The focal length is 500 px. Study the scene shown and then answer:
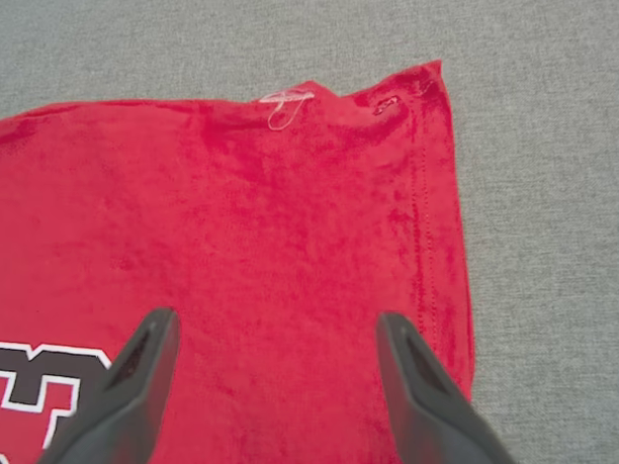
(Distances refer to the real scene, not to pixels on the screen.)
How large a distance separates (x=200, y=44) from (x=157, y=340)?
236 millimetres

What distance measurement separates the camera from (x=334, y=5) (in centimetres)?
28.9

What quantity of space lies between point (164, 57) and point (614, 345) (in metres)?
0.259

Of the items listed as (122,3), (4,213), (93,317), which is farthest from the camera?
(122,3)

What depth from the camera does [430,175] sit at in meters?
0.222

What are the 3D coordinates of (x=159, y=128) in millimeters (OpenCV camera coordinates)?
(-76, -52, 249)

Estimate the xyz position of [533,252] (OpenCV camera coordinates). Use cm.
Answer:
(8.9, 0.9, 20.8)

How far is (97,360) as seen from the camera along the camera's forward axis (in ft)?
0.665

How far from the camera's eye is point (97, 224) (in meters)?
0.233

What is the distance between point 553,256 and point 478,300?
0.114ft

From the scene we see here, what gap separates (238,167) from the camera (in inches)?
9.32

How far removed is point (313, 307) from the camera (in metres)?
0.203

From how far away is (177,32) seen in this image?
29.5 centimetres

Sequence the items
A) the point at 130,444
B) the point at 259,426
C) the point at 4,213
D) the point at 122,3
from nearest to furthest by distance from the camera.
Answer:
the point at 130,444 < the point at 259,426 < the point at 4,213 < the point at 122,3

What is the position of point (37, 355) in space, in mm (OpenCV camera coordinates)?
(-122, 55, 207)

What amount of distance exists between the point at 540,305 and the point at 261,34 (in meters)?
0.200

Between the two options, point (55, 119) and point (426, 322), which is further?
point (55, 119)

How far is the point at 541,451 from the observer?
0.578 ft

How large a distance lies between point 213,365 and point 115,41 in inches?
8.42

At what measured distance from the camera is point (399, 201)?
22.0cm

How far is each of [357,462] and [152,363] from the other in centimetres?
12.0

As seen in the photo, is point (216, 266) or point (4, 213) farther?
point (4, 213)
